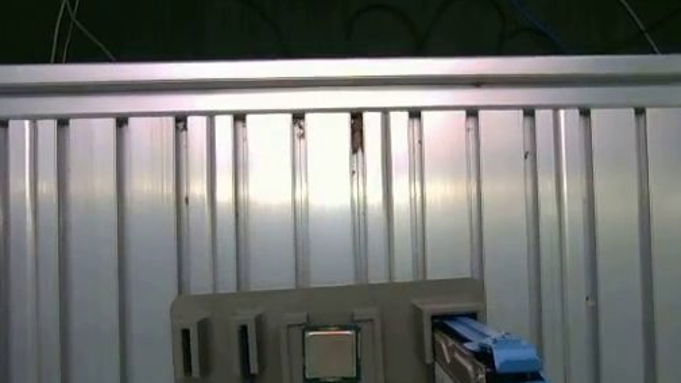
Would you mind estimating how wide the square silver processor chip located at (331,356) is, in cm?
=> 3.3
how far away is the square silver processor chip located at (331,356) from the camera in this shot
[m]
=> 0.341
